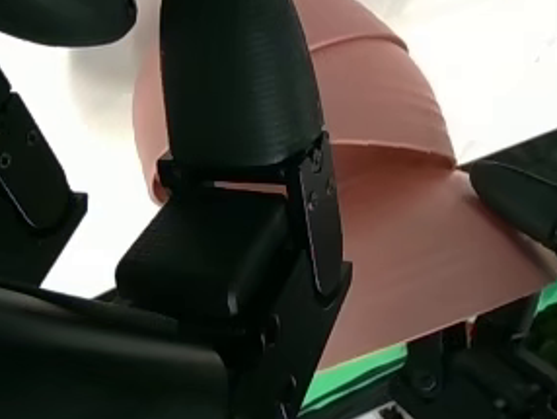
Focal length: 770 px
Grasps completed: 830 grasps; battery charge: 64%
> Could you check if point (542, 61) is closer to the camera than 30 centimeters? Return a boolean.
false
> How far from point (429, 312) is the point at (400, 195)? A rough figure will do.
5 centimeters
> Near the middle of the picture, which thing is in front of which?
A black robot finger is in front of the curved pink item.
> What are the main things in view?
black robot fingers, a curved pink item, a white surface, something green
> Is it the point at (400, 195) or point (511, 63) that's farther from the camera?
point (511, 63)
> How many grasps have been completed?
830 grasps
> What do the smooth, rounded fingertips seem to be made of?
rubber or plastic
